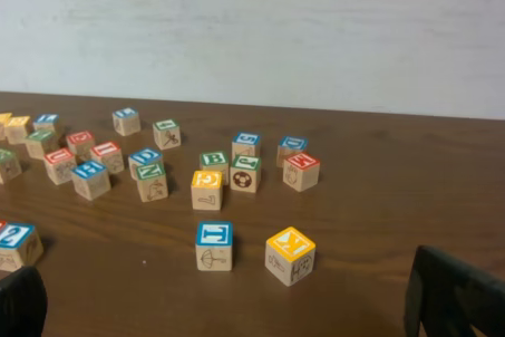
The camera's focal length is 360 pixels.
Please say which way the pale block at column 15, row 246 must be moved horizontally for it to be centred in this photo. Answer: Right.
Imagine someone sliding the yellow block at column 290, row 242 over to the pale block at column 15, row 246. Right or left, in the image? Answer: Left.
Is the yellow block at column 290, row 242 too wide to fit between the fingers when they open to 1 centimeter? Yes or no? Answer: Yes.
